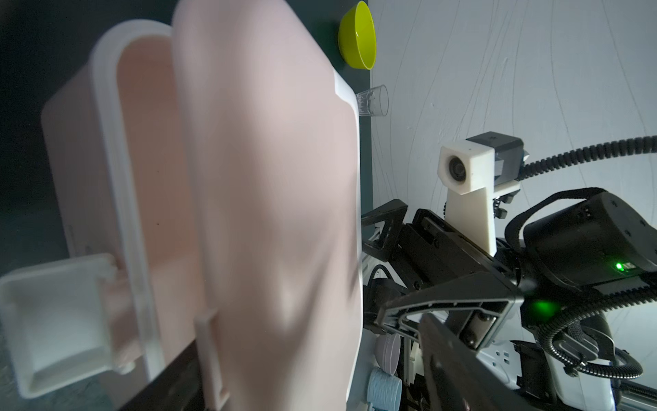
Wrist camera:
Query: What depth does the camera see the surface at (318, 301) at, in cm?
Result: Around 10.6 cm.
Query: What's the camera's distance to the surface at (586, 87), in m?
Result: It's roughly 0.461 m from the lens.
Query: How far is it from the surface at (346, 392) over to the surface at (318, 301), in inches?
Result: Around 3.6 in, point to point.
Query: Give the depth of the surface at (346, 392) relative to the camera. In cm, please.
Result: Approximately 15.3 cm.
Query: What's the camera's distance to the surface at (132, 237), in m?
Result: Maybe 0.085 m.
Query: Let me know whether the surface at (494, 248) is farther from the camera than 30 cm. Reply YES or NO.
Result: NO.
